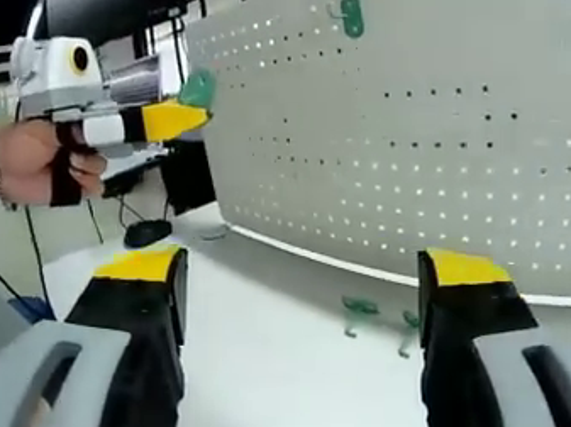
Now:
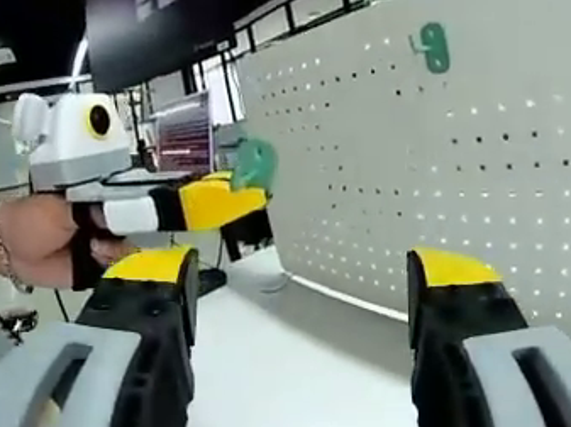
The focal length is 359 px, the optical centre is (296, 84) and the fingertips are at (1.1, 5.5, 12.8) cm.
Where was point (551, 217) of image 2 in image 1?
[475, 192]
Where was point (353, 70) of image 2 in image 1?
[286, 34]
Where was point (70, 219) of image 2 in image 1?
[54, 138]
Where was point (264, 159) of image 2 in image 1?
[207, 85]
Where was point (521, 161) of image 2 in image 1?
[449, 141]
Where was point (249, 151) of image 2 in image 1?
[195, 80]
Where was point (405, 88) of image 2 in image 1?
[329, 52]
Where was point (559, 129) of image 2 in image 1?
[487, 112]
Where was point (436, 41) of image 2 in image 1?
[352, 10]
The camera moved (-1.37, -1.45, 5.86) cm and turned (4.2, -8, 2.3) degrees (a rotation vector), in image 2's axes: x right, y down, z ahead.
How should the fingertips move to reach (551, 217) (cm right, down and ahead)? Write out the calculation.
Match in image 1: (475, 192)
Lens distortion: too large to triangulate
Estimated depth ≈ 22.7 cm
Right of the camera ≈ 21.1 cm
Down from the camera ≈ 11.0 cm
Offset = (right, down, depth) − fingertips = (21.1, 11.0, 22.7) − (1.1, 5.5, 12.8) = (20.0, 5.5, 9.9) cm
Between the fingers? no
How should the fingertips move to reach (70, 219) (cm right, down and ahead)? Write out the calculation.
Match in image 1: (54, 138)
Lens distortion: too large to triangulate
Estimated depth ≈ 19.5 cm
Right of the camera ≈ -15.3 cm
Down from the camera ≈ 9.1 cm
Offset = (right, down, depth) − fingertips = (-15.3, 9.1, 19.5) − (1.1, 5.5, 12.8) = (-16.4, 3.6, 6.7) cm
Between the fingers? no
